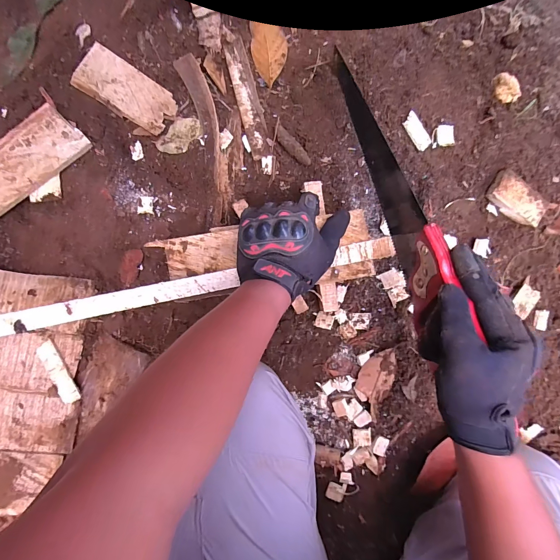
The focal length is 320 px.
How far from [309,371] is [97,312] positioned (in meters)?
0.305

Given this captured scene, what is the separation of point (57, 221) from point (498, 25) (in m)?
0.800

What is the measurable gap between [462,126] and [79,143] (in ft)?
1.977

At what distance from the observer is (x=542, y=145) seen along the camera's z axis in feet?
1.753

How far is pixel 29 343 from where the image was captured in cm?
49.0

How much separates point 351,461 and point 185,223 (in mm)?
441

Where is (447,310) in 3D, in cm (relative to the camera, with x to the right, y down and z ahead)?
(14.9, 2.7, 28.7)

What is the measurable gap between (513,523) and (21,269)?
0.684 meters

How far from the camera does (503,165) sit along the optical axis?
509 millimetres

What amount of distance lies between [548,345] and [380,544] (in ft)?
1.362

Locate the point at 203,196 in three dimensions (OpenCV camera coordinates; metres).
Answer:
(-0.121, -0.132, 0.505)

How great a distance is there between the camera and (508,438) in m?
0.276

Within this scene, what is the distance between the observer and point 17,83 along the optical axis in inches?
19.92

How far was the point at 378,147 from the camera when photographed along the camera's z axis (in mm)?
408

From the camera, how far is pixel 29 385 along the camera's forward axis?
0.484 meters

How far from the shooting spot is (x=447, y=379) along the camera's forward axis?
11.27 inches

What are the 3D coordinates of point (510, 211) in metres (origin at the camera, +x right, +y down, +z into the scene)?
(0.357, -0.106, 0.497)

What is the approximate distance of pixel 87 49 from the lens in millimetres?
521
